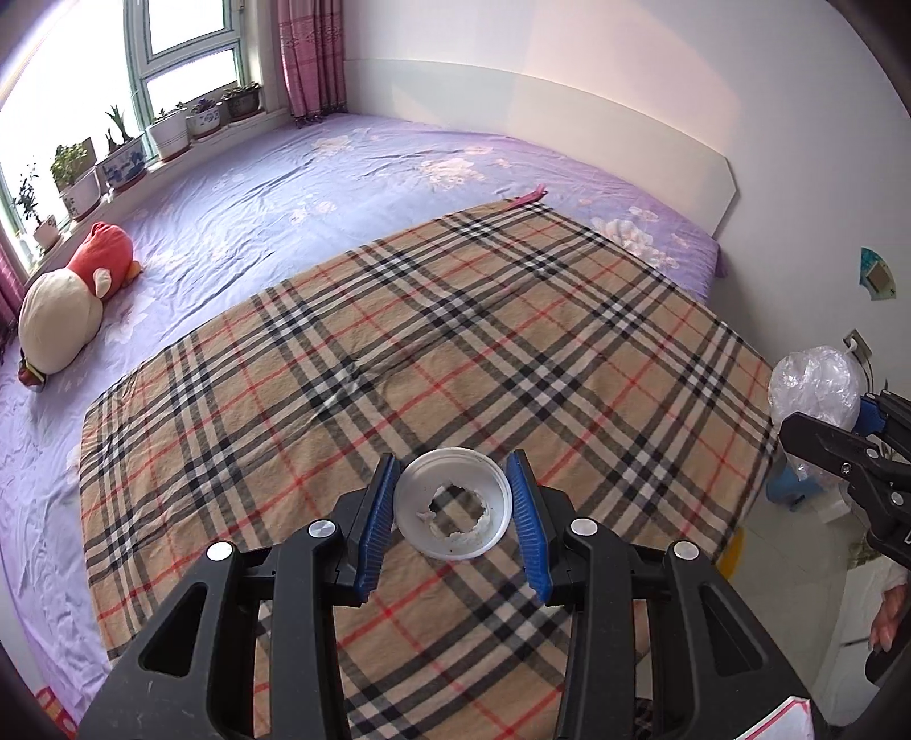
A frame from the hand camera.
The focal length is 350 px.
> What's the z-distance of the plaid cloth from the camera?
247 mm
